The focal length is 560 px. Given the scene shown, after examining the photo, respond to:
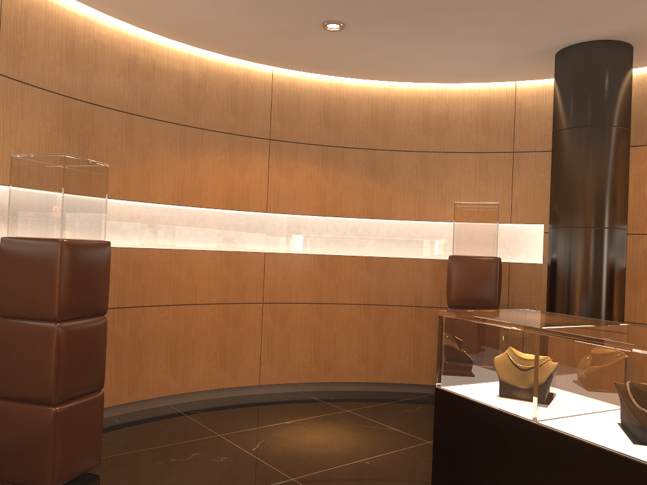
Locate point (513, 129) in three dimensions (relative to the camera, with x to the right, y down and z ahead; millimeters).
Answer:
(1981, -1183, 5846)

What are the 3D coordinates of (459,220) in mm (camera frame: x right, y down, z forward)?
(1257, -208, 5198)

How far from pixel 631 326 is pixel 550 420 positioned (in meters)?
0.60

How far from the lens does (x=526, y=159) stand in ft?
19.0

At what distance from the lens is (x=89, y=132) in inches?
177

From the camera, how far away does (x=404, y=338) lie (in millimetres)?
5999

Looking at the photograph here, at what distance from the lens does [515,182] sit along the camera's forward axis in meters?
5.82

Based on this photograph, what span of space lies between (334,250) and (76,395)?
312cm

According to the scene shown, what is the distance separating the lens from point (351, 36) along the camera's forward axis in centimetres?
473

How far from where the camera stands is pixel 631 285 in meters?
5.27

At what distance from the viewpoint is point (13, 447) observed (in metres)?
3.29

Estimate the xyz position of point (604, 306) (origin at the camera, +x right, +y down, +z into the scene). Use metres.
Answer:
(2.29, 0.52, 4.55)

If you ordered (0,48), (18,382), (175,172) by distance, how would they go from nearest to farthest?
(18,382) → (0,48) → (175,172)

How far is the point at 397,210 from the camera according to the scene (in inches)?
237

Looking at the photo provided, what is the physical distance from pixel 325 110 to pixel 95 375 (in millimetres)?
3562

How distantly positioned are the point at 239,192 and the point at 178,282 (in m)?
1.07

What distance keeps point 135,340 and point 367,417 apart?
2.17 m

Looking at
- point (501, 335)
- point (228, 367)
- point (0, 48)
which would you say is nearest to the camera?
point (501, 335)

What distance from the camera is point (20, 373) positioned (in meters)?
3.29

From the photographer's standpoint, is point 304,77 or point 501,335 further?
point 304,77

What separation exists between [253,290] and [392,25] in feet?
9.17

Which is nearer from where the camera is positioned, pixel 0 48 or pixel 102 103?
pixel 0 48

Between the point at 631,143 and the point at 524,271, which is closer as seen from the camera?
the point at 631,143
